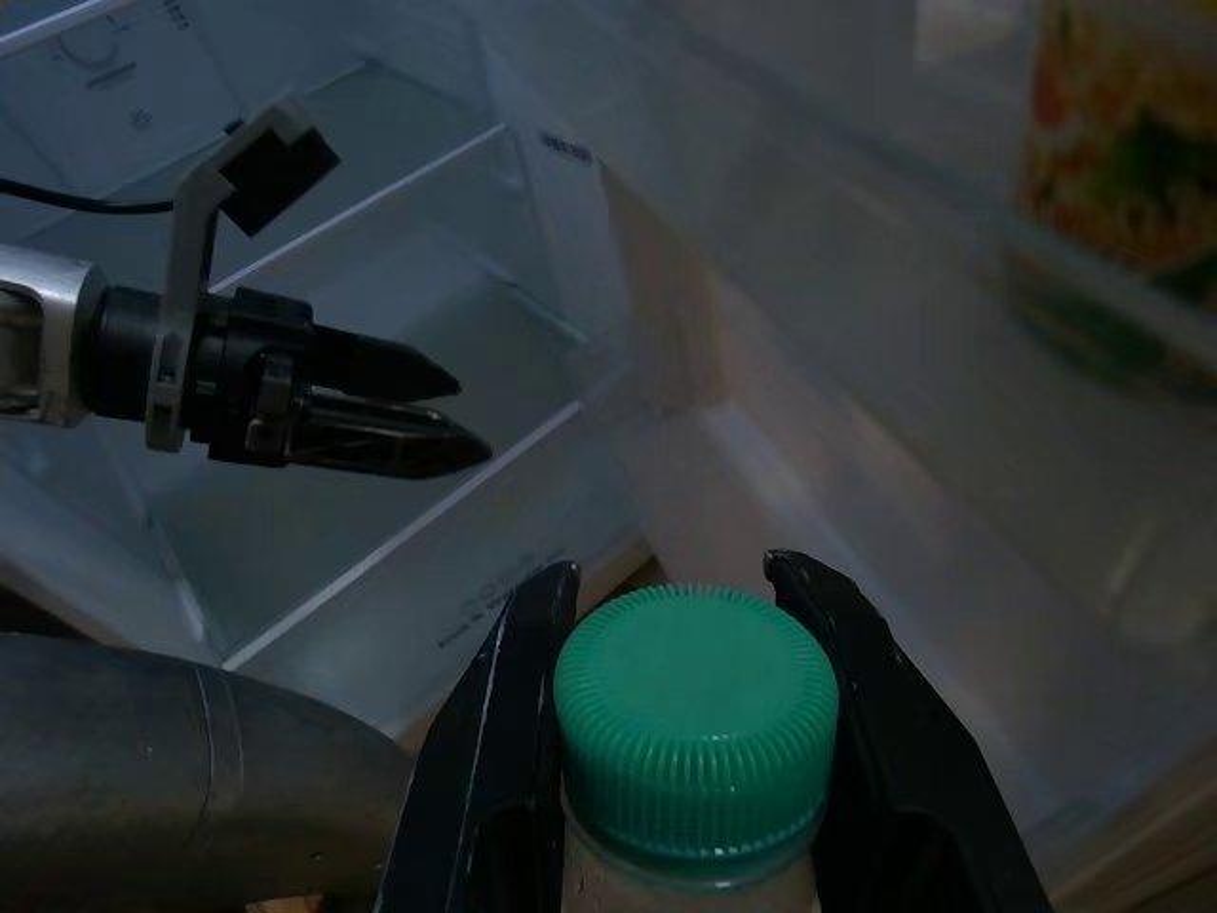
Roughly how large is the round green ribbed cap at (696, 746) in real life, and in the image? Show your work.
Physical size ~ 2.8 cm
Endpoints: (696, 586), (696, 875)
Apparent size = 875 - 586 = 289 px
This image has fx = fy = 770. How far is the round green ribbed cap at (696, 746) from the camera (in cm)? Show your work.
Distance = focal length * physical size / apparent size = 770 * 2.8 / 289 = 7.5 cm
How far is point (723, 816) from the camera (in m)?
0.065
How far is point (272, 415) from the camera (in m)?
0.281
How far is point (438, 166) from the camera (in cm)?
55.7
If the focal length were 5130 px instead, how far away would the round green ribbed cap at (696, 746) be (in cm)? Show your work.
Distance = focal length * physical size / apparent size = 5130 * 2.8 / 289 = 49.7 cm
